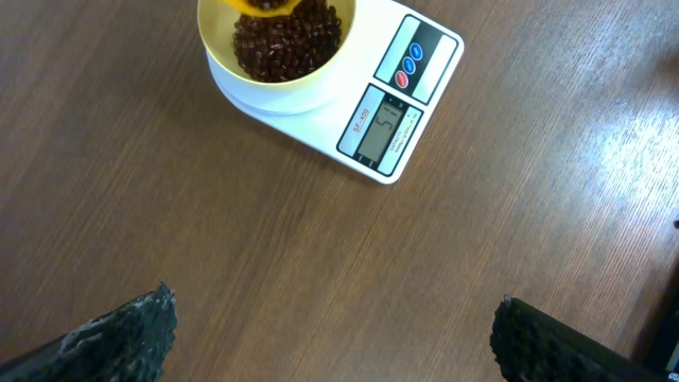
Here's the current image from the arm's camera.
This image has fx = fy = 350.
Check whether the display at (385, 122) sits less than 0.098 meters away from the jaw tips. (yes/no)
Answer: No
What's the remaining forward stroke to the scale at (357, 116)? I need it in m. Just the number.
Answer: 0.234
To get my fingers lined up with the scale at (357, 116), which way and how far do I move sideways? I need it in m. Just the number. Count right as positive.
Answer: 0.015
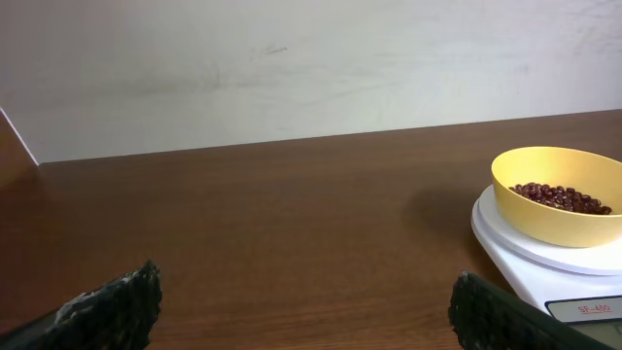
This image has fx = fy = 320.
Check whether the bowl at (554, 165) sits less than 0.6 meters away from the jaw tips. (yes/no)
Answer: Yes
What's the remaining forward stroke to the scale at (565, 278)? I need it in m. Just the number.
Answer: 0.128
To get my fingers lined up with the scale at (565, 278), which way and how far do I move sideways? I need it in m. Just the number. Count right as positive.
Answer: 0.214
